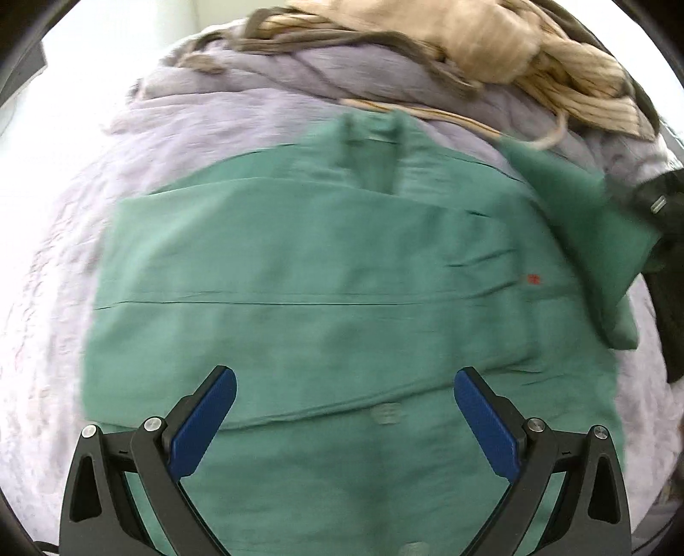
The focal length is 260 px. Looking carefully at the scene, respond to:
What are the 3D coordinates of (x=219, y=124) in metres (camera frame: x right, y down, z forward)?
(-0.161, -0.214, 0.264)

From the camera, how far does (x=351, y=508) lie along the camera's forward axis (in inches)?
4.98

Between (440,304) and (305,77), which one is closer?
(440,304)

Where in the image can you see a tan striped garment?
(492, 56)

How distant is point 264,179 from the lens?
211mm

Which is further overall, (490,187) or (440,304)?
(490,187)

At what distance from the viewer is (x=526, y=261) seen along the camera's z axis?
211mm

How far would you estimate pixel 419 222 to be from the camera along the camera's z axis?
0.738 feet

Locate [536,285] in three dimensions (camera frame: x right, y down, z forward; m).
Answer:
(0.185, -0.003, 0.202)

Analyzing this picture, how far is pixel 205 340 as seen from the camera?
6.30 inches

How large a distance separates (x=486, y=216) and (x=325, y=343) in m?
0.20

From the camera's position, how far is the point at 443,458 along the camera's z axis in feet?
0.49

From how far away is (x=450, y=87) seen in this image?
0.25m

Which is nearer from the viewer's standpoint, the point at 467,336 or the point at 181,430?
the point at 181,430

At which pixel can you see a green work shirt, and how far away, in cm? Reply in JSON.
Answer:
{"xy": [325, 300], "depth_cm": 18.9}

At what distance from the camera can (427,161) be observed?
246 millimetres

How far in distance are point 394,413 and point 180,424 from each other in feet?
0.46

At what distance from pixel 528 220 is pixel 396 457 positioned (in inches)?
10.39

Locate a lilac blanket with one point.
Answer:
(56, 300)

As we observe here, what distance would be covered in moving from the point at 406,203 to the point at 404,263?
6.1cm
